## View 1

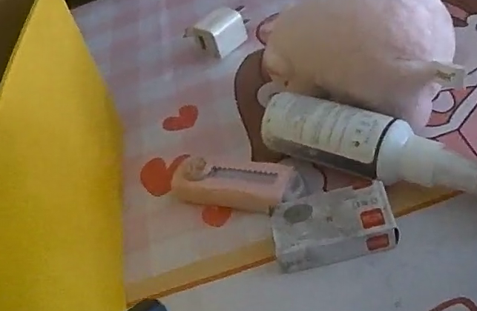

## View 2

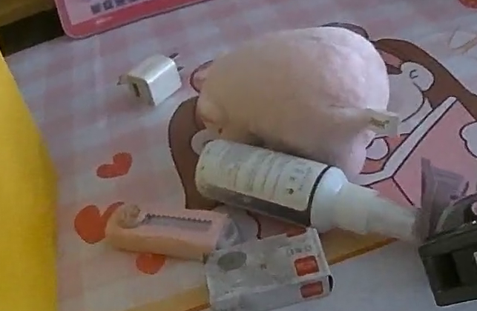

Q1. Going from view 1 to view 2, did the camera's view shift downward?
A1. no

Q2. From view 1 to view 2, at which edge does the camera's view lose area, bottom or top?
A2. bottom

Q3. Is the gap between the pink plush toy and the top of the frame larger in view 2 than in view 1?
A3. yes

